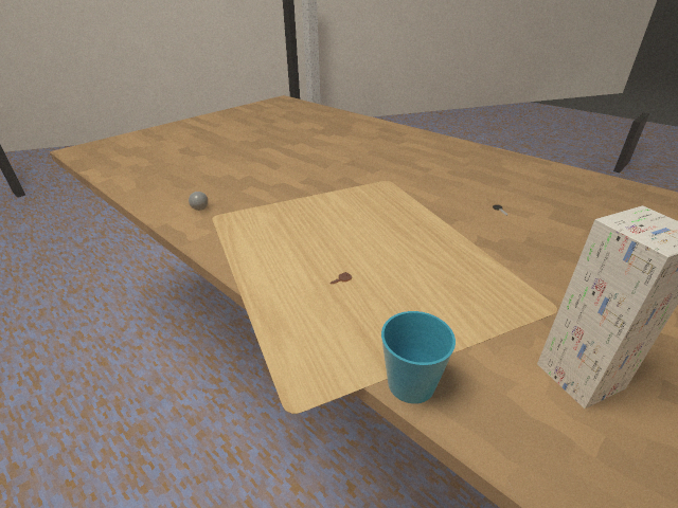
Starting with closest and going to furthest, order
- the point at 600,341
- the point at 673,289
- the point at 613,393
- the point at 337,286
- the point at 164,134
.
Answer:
the point at 673,289
the point at 600,341
the point at 613,393
the point at 337,286
the point at 164,134

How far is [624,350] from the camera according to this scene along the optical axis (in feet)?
1.356

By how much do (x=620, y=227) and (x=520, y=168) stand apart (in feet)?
2.311

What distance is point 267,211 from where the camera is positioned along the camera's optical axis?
85.5 centimetres

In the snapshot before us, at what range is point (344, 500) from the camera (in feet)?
3.724

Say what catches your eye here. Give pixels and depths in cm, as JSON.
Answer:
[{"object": "cup", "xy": [415, 346], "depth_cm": 49.5}, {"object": "box", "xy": [613, 305], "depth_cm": 39.6}]

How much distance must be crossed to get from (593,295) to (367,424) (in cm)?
106.0

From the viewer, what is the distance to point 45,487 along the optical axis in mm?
1172

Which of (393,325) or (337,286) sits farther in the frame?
(337,286)

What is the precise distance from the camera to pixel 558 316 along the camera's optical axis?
1.517 ft

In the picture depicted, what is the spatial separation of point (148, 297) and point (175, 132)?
89.1 centimetres

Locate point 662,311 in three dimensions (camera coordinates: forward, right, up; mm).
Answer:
(399, 319, -57)

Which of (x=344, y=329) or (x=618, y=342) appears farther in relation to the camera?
(x=344, y=329)

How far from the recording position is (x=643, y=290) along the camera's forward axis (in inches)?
14.39

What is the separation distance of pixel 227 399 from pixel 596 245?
1.306m

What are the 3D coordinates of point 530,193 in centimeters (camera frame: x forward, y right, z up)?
(91.3, 43.2, 13.8)

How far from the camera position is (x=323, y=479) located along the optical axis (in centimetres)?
118.1

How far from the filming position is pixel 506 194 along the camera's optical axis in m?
0.910
